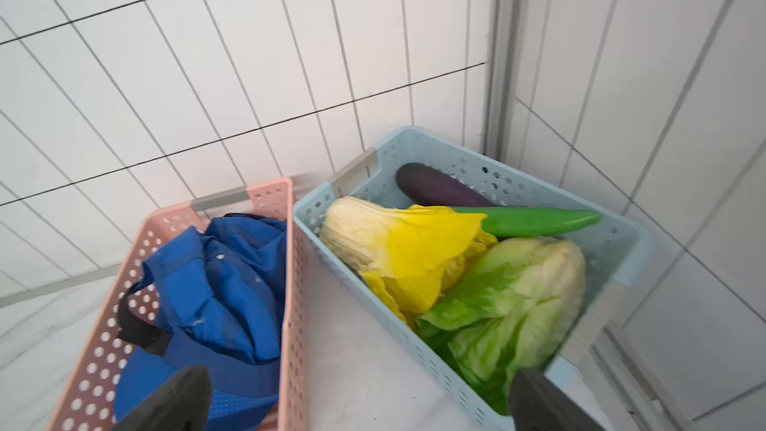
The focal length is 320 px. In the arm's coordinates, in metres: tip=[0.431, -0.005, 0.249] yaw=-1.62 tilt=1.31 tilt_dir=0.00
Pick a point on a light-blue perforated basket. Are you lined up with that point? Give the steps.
Light-blue perforated basket: pixel (617, 244)
Where the gripper would land if it went straight down: below the image
Offset right in the image: about 0.210 m
Offset up in the image: about 0.160 m
Image right, in the arm's axes = (cos(yaw), sin(yaw)) = (cos(-1.62), sin(-1.62)) = (-0.049, -0.999)
Image up, in the arm's axes = (-sin(yaw), cos(yaw)) = (0.999, -0.049)
Move = offset right * image right + offset up * image up = 0.210 * (-0.049, -0.999) + 0.160 * (0.999, -0.049) = (0.150, -0.218) m
New position = tip + move = (0.431, -0.005) + (0.150, -0.218) = (0.581, -0.223) m
Length of the move = sqrt(0.150^2 + (-0.218)^2) = 0.265 m
Lined up (within 0.02 m)? 0.265 >= 0.02, so no
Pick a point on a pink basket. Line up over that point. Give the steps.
Pink basket: pixel (84, 419)
Where the gripper would land if it went straight down: below the image
Offset right in the image: about -0.302 m
Offset up in the image: about 0.057 m
Image right, in the arm's axes = (cos(yaw), sin(yaw)) = (cos(-1.62), sin(-1.62)) = (-0.049, -0.999)
Image up, in the arm's axes = (-sin(yaw), cos(yaw)) = (0.999, -0.049)
Move = offset right * image right + offset up * image up = -0.302 * (-0.049, -0.999) + 0.057 * (0.999, -0.049) = (0.072, 0.299) m
New position = tip + move = (0.431, -0.005) + (0.072, 0.299) = (0.503, 0.294) m
Length of the move = sqrt(0.072^2 + 0.299^2) = 0.308 m
Lined up before the move (within 0.02 m)? 0.308 >= 0.02, so no
